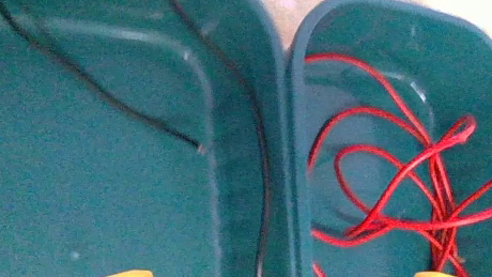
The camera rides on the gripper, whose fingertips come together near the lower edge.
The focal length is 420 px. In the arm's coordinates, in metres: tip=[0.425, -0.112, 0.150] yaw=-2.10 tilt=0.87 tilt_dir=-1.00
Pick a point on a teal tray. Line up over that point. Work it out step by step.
Teal tray: at (60, 194)
Where the gripper would land: (159, 250)
Error right in the image ≈ -0.047 m
Error up in the image ≈ 0.025 m
Image right, in the arm's axes = (cos(yaw), sin(yaw)) = (cos(-2.10), sin(-2.10)) = (-0.505, -0.863)
Image up, in the arm's axes = (-sin(yaw), cos(yaw)) = (0.863, -0.505)
Move = error right × image right + error up × image up = -0.047 × (-0.505, -0.863) + 0.025 × (0.863, -0.505) = (0.045, 0.028) m
Goal = tip + move = (0.425, -0.112) + (0.045, 0.028) = (0.470, -0.084) m
Length of the move = √(0.045² + 0.028²) = 0.053 m
Lined up before moving (within 0.02 m)? 0.053 ≥ 0.02, so no
